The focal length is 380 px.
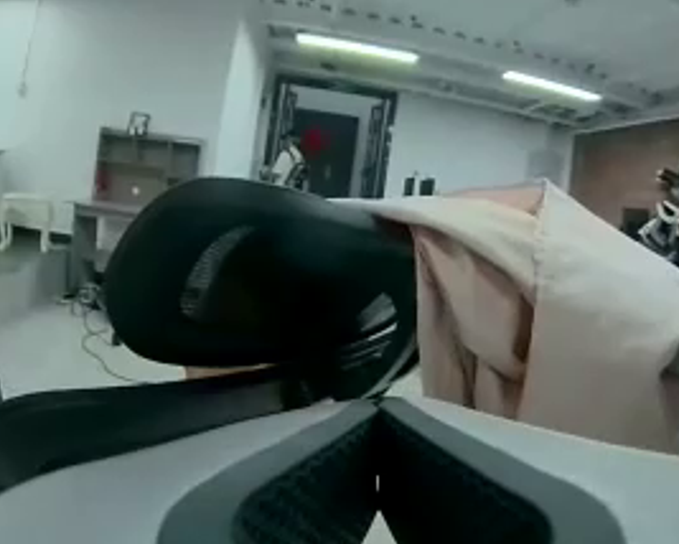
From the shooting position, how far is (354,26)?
11.551 feet

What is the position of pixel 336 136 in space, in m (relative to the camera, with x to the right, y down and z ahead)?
(-0.065, -2.158, 5.845)

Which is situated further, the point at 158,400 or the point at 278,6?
the point at 278,6

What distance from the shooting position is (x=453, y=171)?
491.3 cm

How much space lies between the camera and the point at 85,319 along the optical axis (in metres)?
2.46

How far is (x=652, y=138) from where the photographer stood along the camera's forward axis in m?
3.74

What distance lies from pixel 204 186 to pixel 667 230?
5.563 ft

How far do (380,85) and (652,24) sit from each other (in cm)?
334.7

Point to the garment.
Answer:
(563, 316)

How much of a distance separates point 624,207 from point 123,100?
18.971 ft

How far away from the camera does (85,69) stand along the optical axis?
2.73m

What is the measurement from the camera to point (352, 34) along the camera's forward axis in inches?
139.75

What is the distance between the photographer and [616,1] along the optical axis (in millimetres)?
2091

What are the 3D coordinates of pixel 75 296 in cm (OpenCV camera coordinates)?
(-205.0, 24.5, 276.1)

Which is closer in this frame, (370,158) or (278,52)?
(278,52)

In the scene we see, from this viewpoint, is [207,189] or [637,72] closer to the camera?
[207,189]

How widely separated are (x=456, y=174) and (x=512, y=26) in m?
2.18

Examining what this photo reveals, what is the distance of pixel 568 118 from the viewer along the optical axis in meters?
4.43
